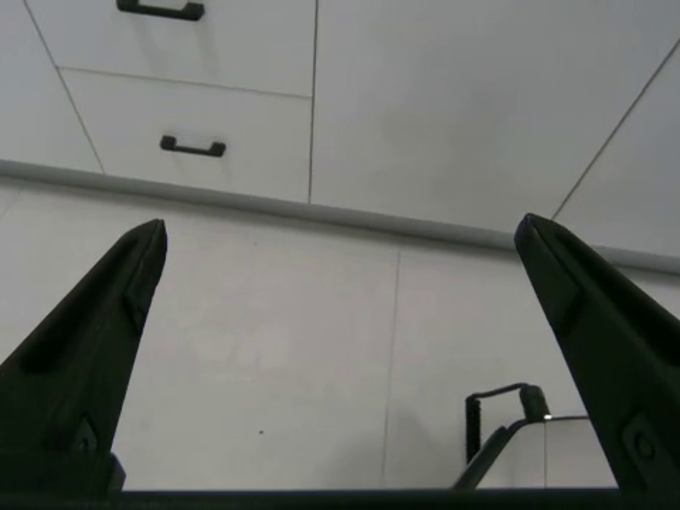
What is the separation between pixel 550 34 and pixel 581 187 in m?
0.24

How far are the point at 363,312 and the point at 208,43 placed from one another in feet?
1.52

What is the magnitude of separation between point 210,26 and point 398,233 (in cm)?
49.5

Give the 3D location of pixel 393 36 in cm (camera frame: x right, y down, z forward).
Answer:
(5.9, -24.5, 53.2)

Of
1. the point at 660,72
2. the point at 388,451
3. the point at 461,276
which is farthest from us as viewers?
the point at 461,276

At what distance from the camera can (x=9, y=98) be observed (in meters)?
0.67

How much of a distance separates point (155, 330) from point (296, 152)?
36.1 cm

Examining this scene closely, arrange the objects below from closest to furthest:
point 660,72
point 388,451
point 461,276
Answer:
point 660,72
point 388,451
point 461,276

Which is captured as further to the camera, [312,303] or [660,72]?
[312,303]

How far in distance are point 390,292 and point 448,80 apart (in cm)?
37.2

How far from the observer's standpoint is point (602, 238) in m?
0.76

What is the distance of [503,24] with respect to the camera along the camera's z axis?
51.1 centimetres

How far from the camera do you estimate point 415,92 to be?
58.9cm

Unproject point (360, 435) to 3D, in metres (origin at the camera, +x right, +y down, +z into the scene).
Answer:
(0.029, 0.261, 0.669)

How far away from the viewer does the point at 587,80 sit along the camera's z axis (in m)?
0.56

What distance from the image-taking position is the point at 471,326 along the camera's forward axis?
2.603 ft

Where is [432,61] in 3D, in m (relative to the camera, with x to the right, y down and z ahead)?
(0.107, -0.224, 0.553)

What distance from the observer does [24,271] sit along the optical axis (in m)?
0.77

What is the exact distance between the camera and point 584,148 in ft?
2.09

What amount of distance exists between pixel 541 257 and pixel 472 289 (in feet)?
2.44

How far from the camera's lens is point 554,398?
2.418ft
